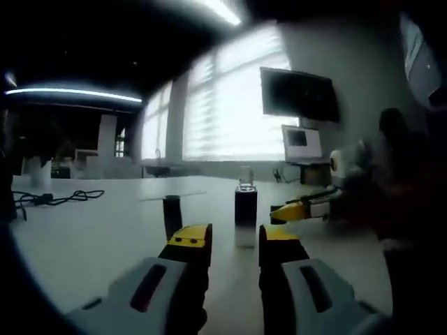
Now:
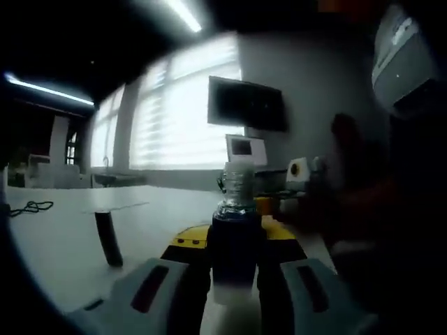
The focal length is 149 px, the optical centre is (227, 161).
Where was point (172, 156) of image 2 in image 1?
[226, 147]
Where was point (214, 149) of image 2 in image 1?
[270, 139]
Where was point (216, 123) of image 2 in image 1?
[271, 114]
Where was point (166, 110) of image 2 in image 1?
[218, 102]
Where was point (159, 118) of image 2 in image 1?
[211, 110]
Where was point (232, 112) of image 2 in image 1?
[287, 102]
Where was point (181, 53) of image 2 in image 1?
[226, 46]
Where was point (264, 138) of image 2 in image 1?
[318, 129]
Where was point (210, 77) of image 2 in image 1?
[262, 68]
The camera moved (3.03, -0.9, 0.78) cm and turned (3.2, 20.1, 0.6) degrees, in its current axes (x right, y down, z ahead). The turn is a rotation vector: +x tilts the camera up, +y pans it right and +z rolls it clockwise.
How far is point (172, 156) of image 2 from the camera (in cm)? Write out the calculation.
In image 1: (226, 147)
Lens distortion: small
Without the rotation = (226, 147) rotated by (-3.2, -20.1, -0.6) degrees = (171, 155)
Disparity in x = 171 − 172 = -1 px, too small to triangulate
Depth by eye ≈ 161.1 cm
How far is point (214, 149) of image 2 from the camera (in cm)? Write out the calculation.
In image 1: (270, 139)
Lens distortion: small
Without the rotation = (270, 139) rotated by (-3.2, -20.1, -0.6) degrees = (216, 148)
Disparity in x = 216 − 214 = 2 px, too small to triangulate
Depth by eye ≈ 143.2 cm
